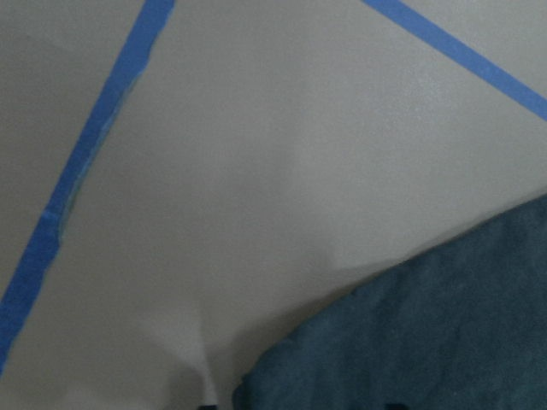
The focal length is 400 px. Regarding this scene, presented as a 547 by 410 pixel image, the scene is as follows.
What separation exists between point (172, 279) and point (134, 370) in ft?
0.117

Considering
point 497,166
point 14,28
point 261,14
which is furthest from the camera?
point 497,166

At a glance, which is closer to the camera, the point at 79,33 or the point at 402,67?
the point at 79,33

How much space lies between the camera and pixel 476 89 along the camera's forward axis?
0.624 feet

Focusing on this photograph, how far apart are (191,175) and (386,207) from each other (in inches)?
3.41

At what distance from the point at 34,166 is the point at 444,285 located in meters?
0.176

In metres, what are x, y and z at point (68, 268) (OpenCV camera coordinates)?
(-0.074, 0.022, 0.143)

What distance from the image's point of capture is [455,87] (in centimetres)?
18.7

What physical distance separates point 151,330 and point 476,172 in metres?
0.161

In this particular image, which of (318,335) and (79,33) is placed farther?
(318,335)

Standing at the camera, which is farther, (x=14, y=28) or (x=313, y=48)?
(x=313, y=48)

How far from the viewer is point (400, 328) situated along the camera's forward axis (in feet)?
0.579

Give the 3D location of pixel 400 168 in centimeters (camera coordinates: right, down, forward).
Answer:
(5.7, -1.7, 17.9)

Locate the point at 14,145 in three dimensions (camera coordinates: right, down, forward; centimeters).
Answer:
(-9.1, -2.2, 13.8)

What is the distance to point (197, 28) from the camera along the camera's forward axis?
0.155m

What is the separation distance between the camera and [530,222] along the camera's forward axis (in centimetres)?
19.5

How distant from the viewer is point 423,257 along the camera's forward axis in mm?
180

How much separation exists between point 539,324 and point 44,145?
235 mm

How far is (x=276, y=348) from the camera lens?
0.162 m

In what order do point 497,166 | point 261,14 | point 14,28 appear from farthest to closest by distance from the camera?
1. point 497,166
2. point 261,14
3. point 14,28

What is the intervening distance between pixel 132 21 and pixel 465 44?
149 mm

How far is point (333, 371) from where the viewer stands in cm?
16.8

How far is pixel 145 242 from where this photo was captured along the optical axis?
0.491 feet
